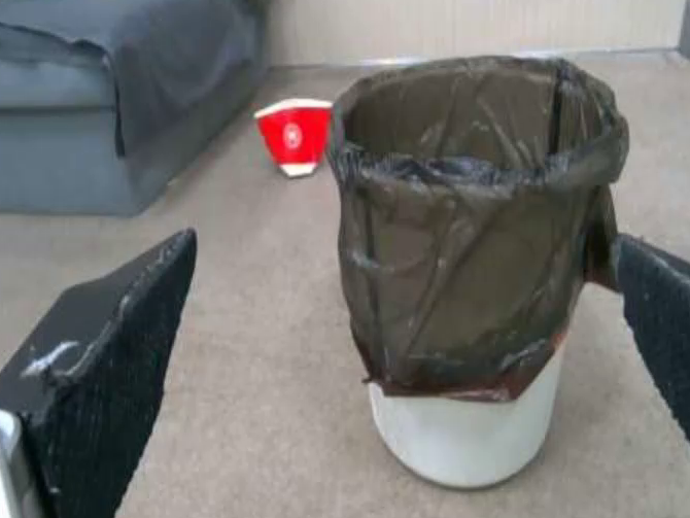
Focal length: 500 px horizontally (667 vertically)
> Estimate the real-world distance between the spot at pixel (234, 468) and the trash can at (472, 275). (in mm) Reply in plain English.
Around 280 mm.
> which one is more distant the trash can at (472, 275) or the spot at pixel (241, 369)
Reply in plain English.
The spot at pixel (241, 369) is deeper.
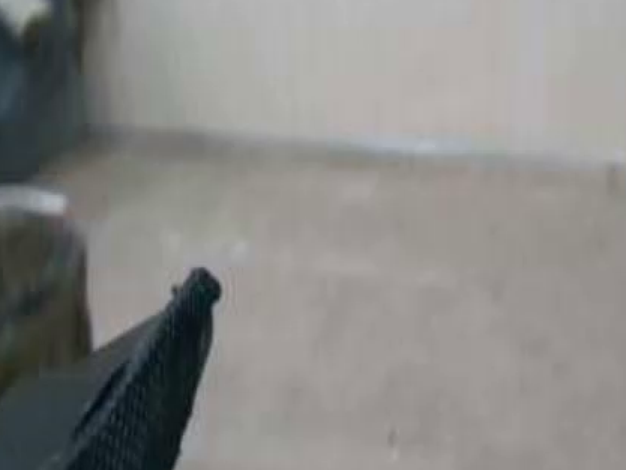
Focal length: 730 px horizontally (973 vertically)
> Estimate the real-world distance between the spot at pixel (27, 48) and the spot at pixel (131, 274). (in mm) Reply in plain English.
Around 464 mm.
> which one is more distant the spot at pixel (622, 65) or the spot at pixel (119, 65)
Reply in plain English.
The spot at pixel (119, 65) is deeper.
